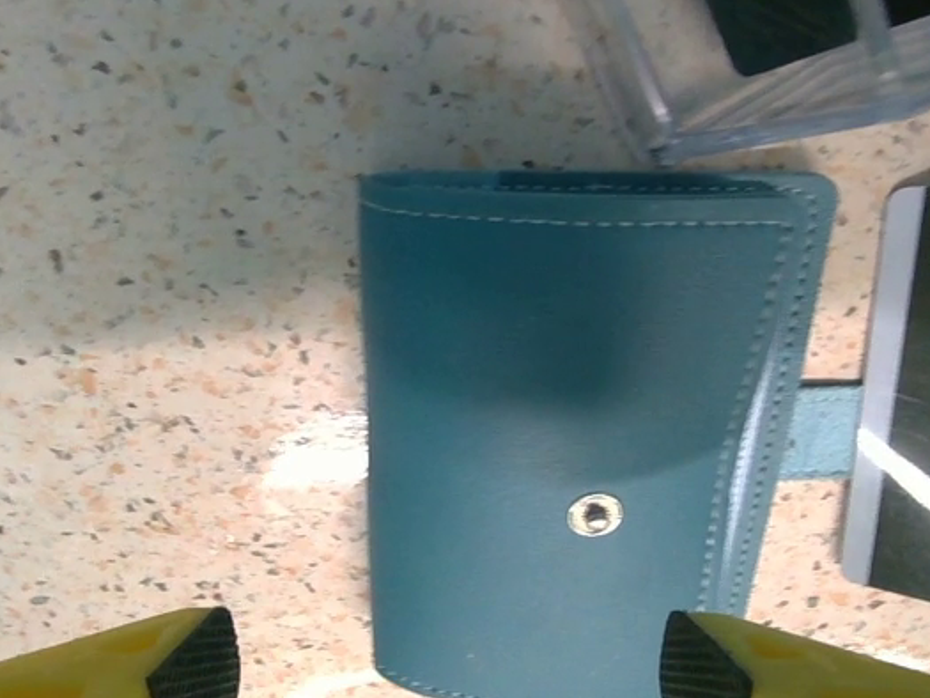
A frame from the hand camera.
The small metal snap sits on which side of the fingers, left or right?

Right.

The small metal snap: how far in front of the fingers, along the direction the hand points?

3.1 centimetres.

